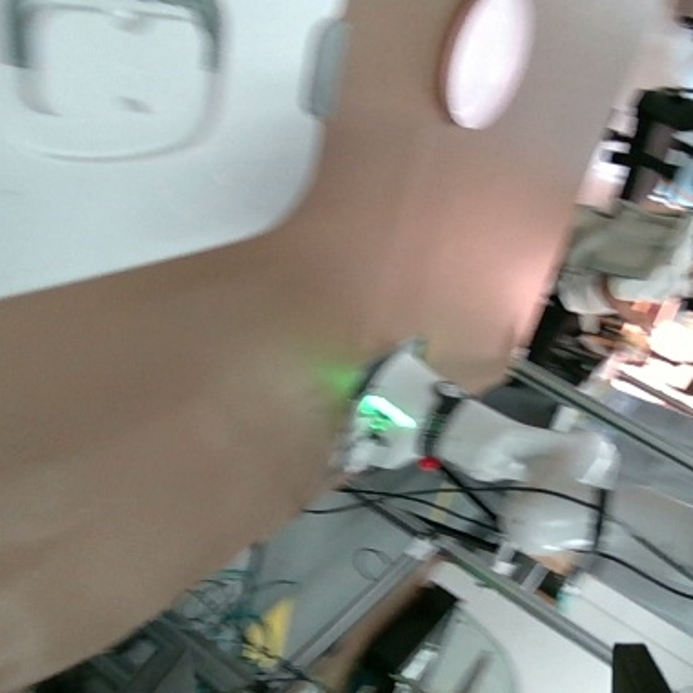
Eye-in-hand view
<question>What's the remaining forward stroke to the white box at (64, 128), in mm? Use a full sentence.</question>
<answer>The gripper's remaining advance to be level with the white box is 205 mm.</answer>
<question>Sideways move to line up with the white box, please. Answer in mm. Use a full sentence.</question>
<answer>Measured sideways from the fingers, the position of the white box is 185 mm to the left.</answer>
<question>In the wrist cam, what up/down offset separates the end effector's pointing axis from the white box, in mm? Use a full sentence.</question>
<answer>Looking through the wrist camera, the vertical separation between the gripper's forward line and the white box is 177 mm up.</answer>
